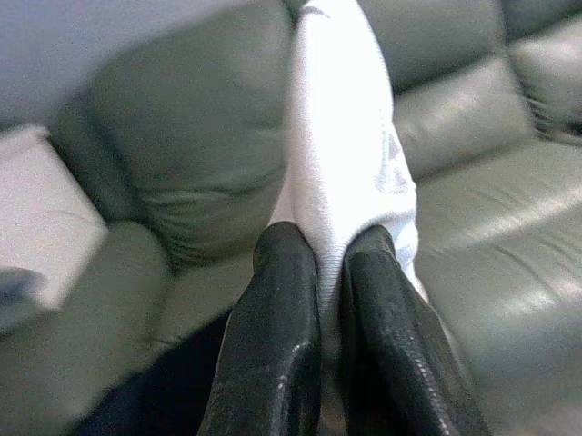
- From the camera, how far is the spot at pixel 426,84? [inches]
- about 37.7 in
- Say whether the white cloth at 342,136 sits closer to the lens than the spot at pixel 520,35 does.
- yep
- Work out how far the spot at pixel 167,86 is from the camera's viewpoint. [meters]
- about 0.850 m
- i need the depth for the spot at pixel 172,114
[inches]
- about 33.6 in
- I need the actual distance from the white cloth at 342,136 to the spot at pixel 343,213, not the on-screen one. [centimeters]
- about 2.3 cm
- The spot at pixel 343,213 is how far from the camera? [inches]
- about 3.1 in
